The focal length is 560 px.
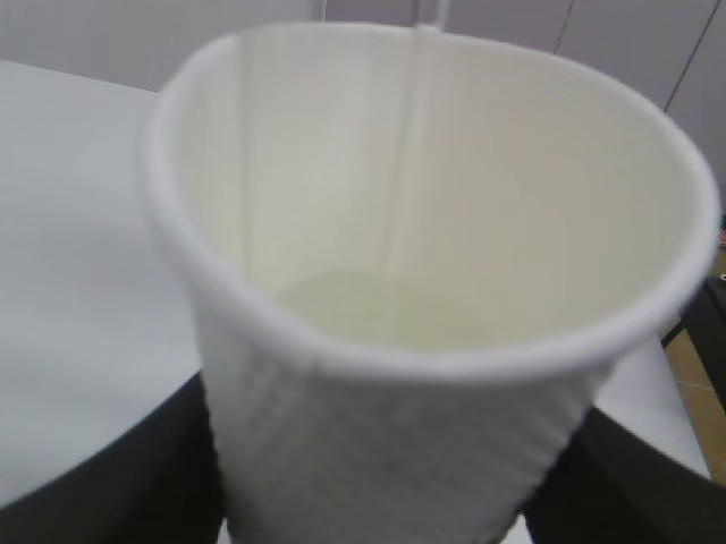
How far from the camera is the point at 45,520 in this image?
64mm

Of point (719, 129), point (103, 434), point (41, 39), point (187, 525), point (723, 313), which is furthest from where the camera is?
point (719, 129)

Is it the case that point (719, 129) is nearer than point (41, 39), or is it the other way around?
point (41, 39)

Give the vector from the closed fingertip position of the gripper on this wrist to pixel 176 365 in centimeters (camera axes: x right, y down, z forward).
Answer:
(-8.9, 2.0, 14.0)

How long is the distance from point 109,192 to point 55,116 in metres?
0.113

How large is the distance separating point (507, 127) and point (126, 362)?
21.6 centimetres

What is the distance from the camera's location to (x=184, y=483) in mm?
87

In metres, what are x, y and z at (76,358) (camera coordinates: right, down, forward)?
(-0.130, 0.048, 0.255)

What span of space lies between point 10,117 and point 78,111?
4.5 centimetres

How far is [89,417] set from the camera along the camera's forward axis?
233 mm

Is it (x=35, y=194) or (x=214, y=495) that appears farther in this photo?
(x=35, y=194)

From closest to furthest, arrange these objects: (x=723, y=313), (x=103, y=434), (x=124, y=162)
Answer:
(x=103, y=434), (x=723, y=313), (x=124, y=162)

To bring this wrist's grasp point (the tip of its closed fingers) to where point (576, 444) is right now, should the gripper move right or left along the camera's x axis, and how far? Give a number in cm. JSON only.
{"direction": "right", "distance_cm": 3.1}

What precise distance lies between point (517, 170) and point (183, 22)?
1.579 ft

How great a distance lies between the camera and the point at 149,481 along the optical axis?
7.4 centimetres

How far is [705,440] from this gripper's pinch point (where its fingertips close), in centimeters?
23.1

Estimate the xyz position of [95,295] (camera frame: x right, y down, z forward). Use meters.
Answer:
(-0.136, 0.021, 0.287)

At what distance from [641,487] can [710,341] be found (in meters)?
0.259

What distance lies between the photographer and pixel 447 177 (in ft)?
0.388

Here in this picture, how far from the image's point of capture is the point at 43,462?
0.704 feet

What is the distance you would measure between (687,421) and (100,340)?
0.290 metres

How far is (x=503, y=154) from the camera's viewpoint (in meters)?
0.109

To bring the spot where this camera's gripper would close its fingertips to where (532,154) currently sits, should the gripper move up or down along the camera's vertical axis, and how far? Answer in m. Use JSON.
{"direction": "up", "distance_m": 0.050}

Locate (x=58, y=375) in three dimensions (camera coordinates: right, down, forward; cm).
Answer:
(-13.3, 5.3, 24.6)

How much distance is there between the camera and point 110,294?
28.9 centimetres

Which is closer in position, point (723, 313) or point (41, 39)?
point (723, 313)

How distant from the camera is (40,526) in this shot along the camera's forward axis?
0.063m
